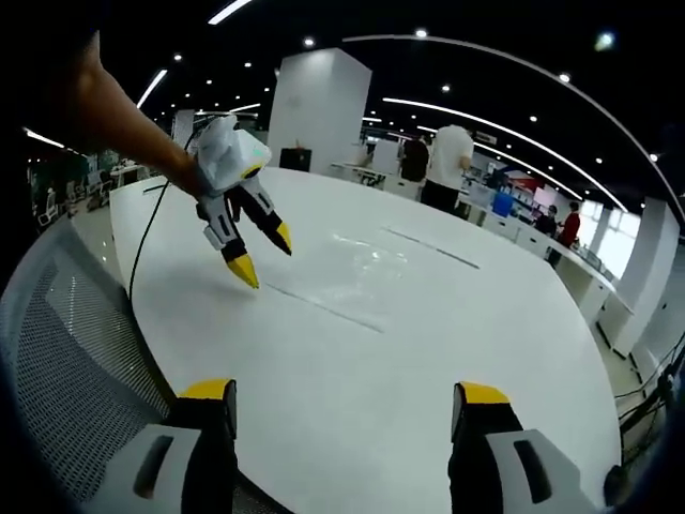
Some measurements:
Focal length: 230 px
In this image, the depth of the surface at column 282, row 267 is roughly 362mm.
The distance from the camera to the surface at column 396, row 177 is 2199mm.
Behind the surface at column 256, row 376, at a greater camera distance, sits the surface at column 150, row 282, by 67mm.
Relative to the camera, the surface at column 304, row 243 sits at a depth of 450mm.
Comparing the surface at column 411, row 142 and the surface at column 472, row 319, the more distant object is the surface at column 411, row 142.
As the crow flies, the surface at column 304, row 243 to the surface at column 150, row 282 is 301mm.
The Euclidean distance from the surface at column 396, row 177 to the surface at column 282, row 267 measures 2194mm.
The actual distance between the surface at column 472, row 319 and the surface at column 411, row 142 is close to 2369mm.
